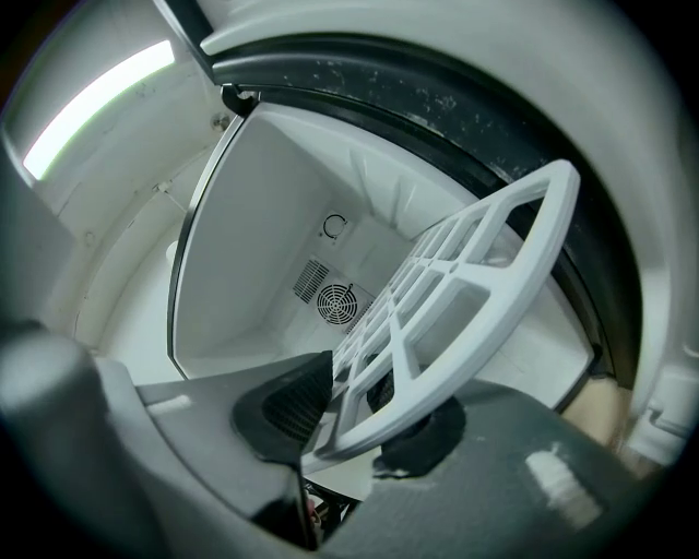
closest to cam between pixel column 226, row 212 and pixel column 311, row 174? pixel column 226, row 212
Pixel column 241, row 277 is how far from pixel column 248, row 244 in inches? Number only. 2.5
Depth check: is pixel column 241, row 277 in front of pixel column 295, row 334 from the camera's point of view? Write 1 for yes and 0 for no. 1
Tell me by how much pixel column 355, row 236 is farther from the camera than pixel column 339, row 142. (Unit: inches) Number only. 7.8
How far does pixel column 248, row 244 lie from the point of view of this shot in inches? Number only. 8.0
distance pixel column 311, row 174 and pixel column 355, row 236
(Unit: inches) Number only. 5.1
